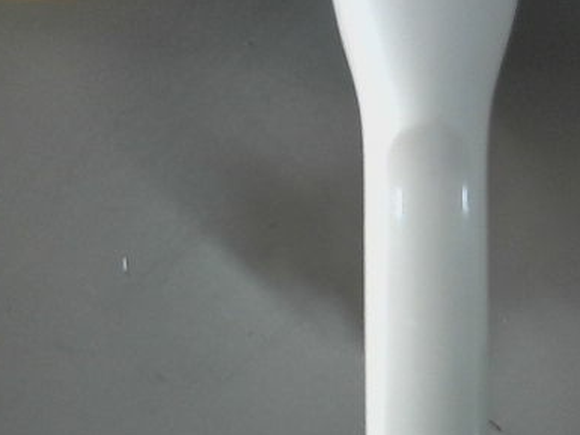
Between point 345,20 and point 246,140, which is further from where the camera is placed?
point 246,140

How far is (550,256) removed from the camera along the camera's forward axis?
197 millimetres

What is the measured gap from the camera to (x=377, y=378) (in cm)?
12.5

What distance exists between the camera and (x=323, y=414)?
219mm

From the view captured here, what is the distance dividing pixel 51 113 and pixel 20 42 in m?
0.020

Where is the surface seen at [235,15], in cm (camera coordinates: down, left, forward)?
(-5.3, 1.4, 19.1)

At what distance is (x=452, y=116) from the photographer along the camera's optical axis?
0.120 m

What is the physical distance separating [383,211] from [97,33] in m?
0.110

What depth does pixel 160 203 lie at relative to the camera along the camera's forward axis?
0.207 m

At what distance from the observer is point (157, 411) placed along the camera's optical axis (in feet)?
0.738

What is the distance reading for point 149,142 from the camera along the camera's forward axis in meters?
0.203

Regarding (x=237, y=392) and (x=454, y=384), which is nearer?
(x=454, y=384)

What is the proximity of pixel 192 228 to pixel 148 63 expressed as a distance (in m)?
0.047

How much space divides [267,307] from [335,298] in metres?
0.021

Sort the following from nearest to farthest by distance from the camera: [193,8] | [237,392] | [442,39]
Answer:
[442,39] → [193,8] → [237,392]

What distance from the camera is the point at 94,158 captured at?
206 mm

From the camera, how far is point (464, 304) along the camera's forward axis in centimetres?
12.0

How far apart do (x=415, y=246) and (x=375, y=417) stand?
0.033 m

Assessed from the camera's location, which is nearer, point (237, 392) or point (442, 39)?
point (442, 39)

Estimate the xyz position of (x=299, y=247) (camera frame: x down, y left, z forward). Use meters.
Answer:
(0.009, -0.003, 0.206)

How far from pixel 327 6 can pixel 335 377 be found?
4.30 inches

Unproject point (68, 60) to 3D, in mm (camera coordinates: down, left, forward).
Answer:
(-42, 59, 200)

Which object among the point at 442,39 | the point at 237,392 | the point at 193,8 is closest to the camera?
the point at 442,39
